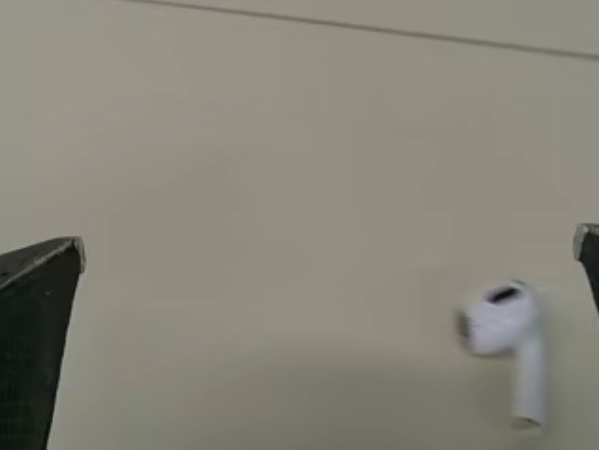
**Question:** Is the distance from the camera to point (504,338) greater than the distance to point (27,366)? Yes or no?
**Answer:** yes

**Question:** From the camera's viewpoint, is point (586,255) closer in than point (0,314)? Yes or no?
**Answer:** no

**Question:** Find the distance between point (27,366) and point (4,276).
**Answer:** 10 millimetres

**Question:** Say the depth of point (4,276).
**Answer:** 77 millimetres

